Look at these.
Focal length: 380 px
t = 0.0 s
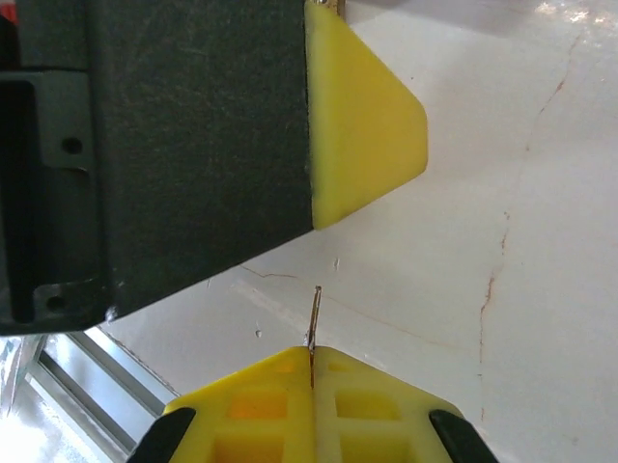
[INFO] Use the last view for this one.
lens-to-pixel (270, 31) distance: 56 mm.
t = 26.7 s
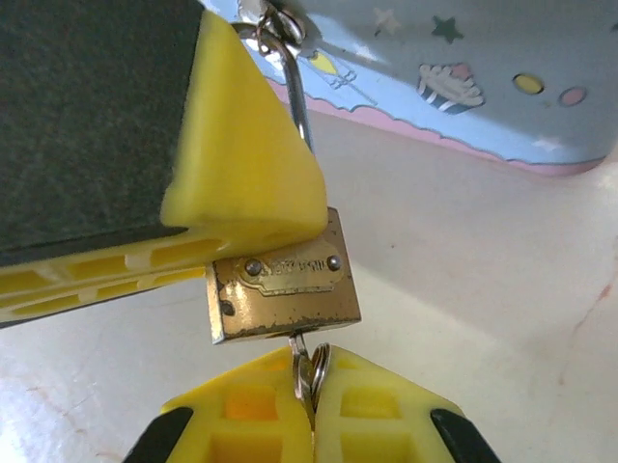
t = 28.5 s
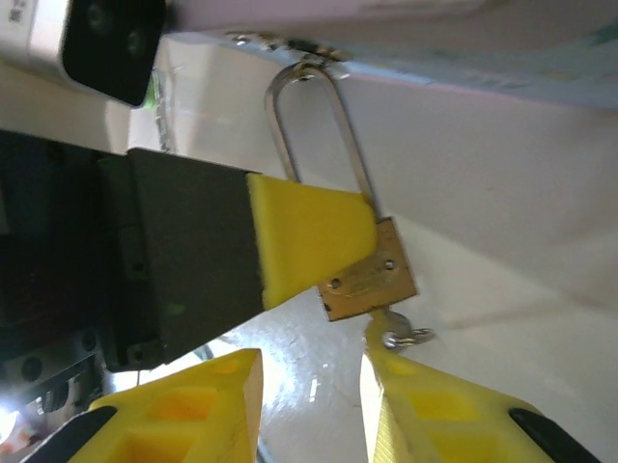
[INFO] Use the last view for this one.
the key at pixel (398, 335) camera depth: 130 mm.
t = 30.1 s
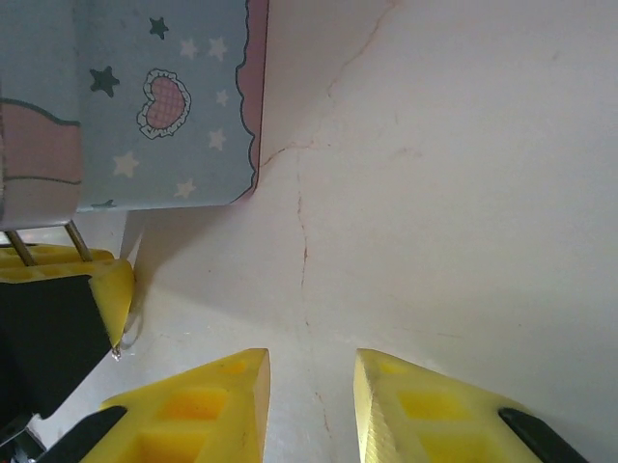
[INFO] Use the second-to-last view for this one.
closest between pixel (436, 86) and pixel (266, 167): Pixel (436, 86).
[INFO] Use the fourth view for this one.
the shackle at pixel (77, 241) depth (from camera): 179 mm.
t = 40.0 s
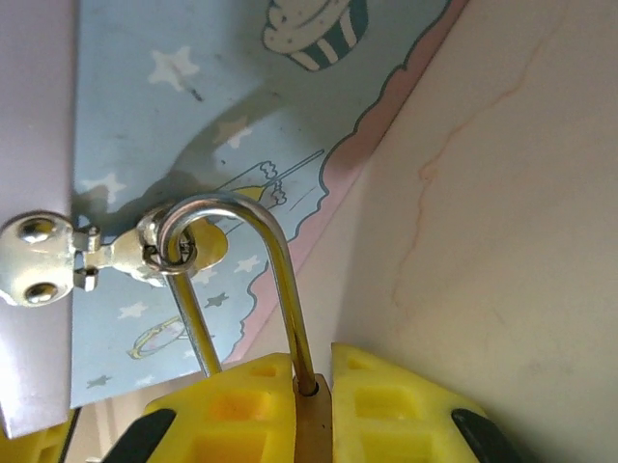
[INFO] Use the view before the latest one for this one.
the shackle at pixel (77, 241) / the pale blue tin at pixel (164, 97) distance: 115 mm.
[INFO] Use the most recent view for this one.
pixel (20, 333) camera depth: 76 mm.
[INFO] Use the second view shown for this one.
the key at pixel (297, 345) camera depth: 80 mm.
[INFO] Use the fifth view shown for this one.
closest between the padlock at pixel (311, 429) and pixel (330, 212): The padlock at pixel (311, 429).
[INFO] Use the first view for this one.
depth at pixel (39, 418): 233 mm.
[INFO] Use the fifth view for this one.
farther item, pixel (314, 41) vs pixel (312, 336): Pixel (312, 336).
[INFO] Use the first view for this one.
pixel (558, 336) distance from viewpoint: 127 mm.
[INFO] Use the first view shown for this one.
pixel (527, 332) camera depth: 131 mm.
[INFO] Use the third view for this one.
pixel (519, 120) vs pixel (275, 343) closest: Pixel (519, 120).
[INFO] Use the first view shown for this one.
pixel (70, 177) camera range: 63 mm.
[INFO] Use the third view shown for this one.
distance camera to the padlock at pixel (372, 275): 114 mm.
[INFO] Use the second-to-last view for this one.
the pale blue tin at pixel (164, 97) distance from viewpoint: 100 mm.
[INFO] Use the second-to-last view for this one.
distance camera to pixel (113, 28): 88 mm.
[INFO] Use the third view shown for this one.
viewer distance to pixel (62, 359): 94 mm.
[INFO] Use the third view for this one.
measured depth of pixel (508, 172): 108 mm.
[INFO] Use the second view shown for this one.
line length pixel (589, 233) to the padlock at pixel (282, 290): 78 mm.
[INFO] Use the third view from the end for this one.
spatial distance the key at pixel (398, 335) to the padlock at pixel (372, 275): 30 mm.
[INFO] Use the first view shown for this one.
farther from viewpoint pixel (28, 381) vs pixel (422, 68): Pixel (28, 381).
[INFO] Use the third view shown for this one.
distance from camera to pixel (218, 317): 91 mm.
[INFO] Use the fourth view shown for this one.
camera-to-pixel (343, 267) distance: 115 mm.
